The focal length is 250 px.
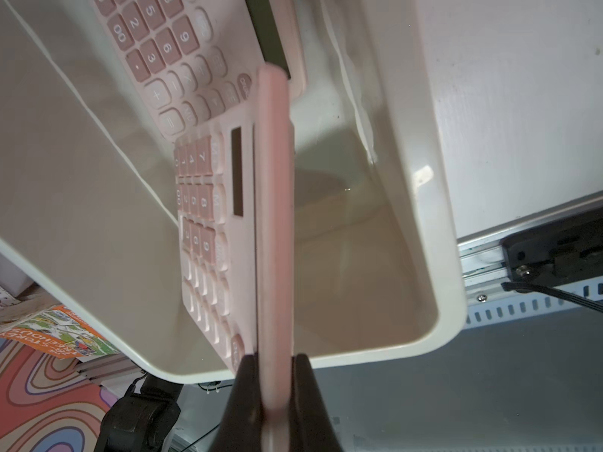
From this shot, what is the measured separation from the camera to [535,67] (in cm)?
19.4

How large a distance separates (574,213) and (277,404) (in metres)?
0.306

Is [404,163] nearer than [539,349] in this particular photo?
Yes

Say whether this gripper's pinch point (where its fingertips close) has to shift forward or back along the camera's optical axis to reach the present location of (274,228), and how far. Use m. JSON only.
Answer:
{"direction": "back", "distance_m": 0.029}

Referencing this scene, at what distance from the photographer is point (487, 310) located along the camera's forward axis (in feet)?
1.046

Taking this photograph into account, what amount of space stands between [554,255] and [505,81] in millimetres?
170

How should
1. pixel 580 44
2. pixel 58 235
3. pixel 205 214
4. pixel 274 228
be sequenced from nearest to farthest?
pixel 274 228
pixel 205 214
pixel 58 235
pixel 580 44

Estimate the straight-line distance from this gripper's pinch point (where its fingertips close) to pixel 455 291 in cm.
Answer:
8.2

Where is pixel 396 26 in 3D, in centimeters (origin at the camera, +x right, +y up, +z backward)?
(2.6, 5.2, -7.3)

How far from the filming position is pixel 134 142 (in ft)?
0.743

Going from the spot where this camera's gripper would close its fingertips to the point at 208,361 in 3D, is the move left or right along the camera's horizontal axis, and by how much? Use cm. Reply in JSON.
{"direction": "left", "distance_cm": 6.1}

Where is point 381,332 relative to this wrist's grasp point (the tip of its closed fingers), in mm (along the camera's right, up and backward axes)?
(53, -6, -54)

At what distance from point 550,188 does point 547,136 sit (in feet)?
0.153

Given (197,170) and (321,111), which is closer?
(197,170)

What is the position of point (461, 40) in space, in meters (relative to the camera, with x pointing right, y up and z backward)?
(0.111, 0.121, -0.187)

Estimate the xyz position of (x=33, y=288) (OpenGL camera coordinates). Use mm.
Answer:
(-421, -92, -361)

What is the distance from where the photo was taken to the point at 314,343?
0.533 ft

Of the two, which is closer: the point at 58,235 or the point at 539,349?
the point at 58,235

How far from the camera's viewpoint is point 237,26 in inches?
6.20

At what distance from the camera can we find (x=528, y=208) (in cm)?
24.7

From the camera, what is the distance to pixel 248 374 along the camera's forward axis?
7.6cm

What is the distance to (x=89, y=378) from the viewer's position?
553 millimetres

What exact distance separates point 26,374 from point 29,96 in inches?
23.73

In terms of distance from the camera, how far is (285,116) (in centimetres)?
6.4

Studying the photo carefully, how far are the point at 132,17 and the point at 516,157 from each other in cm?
31.4

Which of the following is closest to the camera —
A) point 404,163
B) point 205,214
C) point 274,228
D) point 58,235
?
point 274,228

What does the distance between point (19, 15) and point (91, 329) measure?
1.117ft
